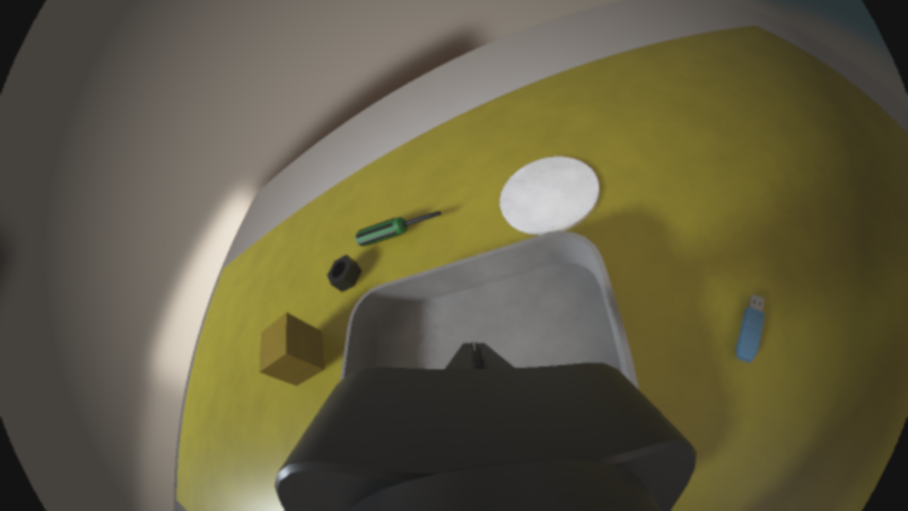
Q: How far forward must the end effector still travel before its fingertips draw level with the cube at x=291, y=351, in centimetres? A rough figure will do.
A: 11
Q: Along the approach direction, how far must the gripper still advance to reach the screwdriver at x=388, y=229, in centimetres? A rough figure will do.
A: 20
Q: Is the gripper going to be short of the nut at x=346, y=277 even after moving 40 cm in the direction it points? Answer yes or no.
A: no
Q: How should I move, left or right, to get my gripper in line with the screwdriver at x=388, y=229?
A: left
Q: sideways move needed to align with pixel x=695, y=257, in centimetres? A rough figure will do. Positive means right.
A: +18
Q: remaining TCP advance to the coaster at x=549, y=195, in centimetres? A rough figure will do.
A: 14
